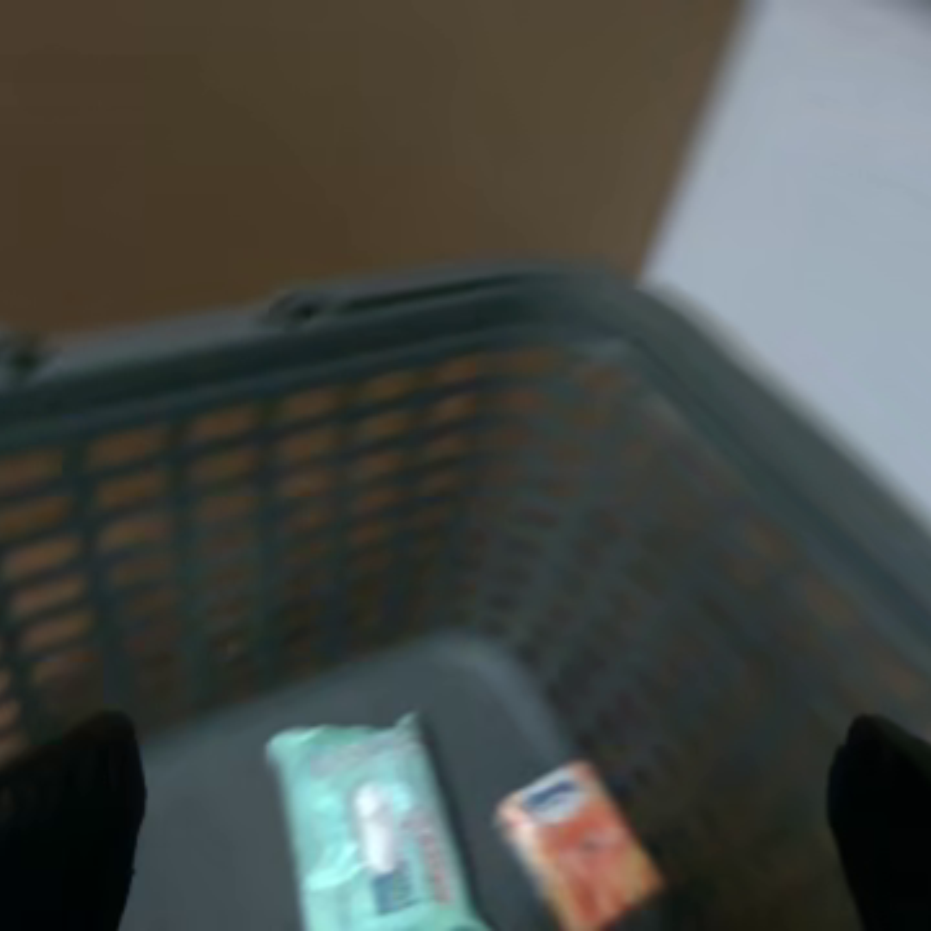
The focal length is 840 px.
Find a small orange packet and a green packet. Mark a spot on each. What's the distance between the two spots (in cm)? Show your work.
Small orange packet: at (565, 828), depth ≈ 42.3 cm
Green packet: at (381, 877), depth ≈ 39.8 cm
Difference across the image ≈ 9.1 cm
Depth difference = 42.3 − 39.8 = 2.5 cm
Straight-line distance = √(difference across the image² + depth difference²) = √(9.1² + 2.5²) = 9.4 cm
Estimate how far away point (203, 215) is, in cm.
46.0
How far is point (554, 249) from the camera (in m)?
0.648
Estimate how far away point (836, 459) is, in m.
0.321
